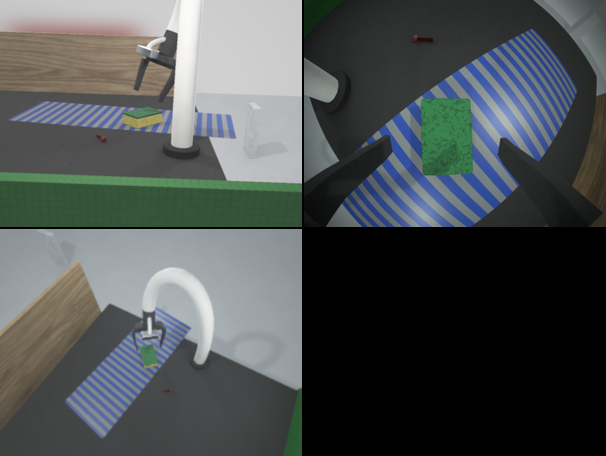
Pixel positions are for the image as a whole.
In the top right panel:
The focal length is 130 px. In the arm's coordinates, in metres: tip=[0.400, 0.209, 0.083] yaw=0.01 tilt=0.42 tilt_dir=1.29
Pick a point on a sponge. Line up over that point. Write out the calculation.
Sponge: pixel (446, 136)
Spot straight below the gripper: (441, 143)
Error right in the picture ≈ 0.006 m
Error up in the picture ≈ 0.009 m
Picture right, in the arm's axes = (cos(yaw), sin(yaw)) = (cos(0.01), sin(0.01)) = (1.000, 0.010)
Picture up, in the arm's axes = (-sin(yaw), cos(yaw)) = (-0.010, 1.000)
Move = error right · picture right + error up · picture up = 0.006 · (1.000, 0.010) + 0.009 · (-0.010, 1.000) = (0.006, 0.009) m
New position = tip + move = (0.400, 0.209) + (0.006, 0.009) = (0.406, 0.218) m
Length of the move = √(0.006² + 0.009²) = 0.011 m
Lined up before moving (within 0.02 m)? 0.011 < 0.02, so yes
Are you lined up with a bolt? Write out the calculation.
Bolt: pixel (418, 38)
Spot straight below the gripper: (441, 143)
Error right in the picture ≈ -0.056 m
Error up in the picture ≈ 0.191 m
Picture right, in the arm's axes = (cos(yaw), sin(yaw)) = (cos(0.01), sin(0.01)) = (1.000, 0.010)
Picture up, in the arm's axes = (-sin(yaw), cos(yaw)) = (-0.010, 1.000)
Move = error right · picture right + error up · picture up = -0.056 · (1.000, 0.010) + 0.191 · (-0.010, 1.000) = (-0.058, 0.190) m
New position = tip + move = (0.400, 0.209) + (-0.058, 0.190) = (0.342, 0.399) m
Length of the move = √((-0.058)² + 0.190²) = 0.199 m
Lined up (within 0.02 m)? 0.199 ≥ 0.02, so no
